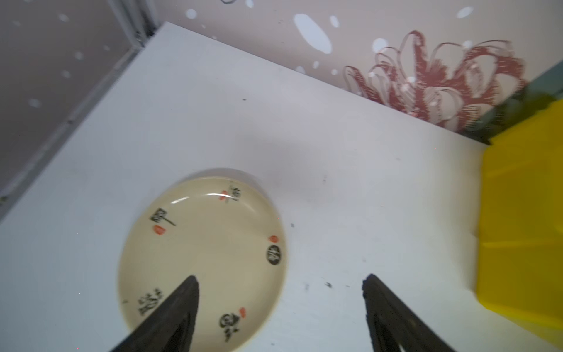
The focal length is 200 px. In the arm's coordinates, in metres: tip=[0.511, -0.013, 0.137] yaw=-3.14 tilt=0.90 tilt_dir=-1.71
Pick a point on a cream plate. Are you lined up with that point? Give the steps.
Cream plate: pixel (208, 231)
Going straight down, the gripper lands at: (260, 274)
Offset right in the picture ≈ -0.056 m
Offset up in the picture ≈ 0.039 m
Picture right, in the arm's axes = (cos(yaw), sin(yaw)) = (cos(-3.14), sin(-3.14)) = (-1.000, -0.002)
Picture up, in the arm's axes = (-sin(yaw), cos(yaw)) = (0.002, -1.000)
Move = offset right · picture right + offset up · picture up = -0.056 · (-1.000, -0.002) + 0.039 · (0.002, -1.000) = (0.056, -0.039) m
Target = tip + move = (0.511, -0.013) + (0.056, -0.039) = (0.567, -0.052) m
Length of the move = √(0.056² + (-0.039)²) = 0.068 m
Lined up (within 0.02 m)? 0.068 ≥ 0.02, so no
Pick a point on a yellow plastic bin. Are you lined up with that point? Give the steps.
Yellow plastic bin: pixel (513, 291)
Going straight down, the gripper lands at: (260, 274)
Offset right in the picture ≈ 0.248 m
Offset up in the picture ≈ -0.015 m
Picture right, in the arm's axes = (cos(yaw), sin(yaw)) = (cos(-3.14), sin(-3.14)) = (-1.000, -0.002)
Picture up, in the arm's axes = (-sin(yaw), cos(yaw)) = (0.002, -1.000)
Move = offset right · picture right + offset up · picture up = 0.248 · (-1.000, -0.002) + (-0.015) · (0.002, -1.000) = (-0.248, 0.015) m
Target = tip + move = (0.511, -0.013) + (-0.248, 0.015) = (0.263, 0.002) m
Length of the move = √((-0.248)² + 0.015²) = 0.248 m
Lined up (within 0.02 m)? 0.248 ≥ 0.02, so no
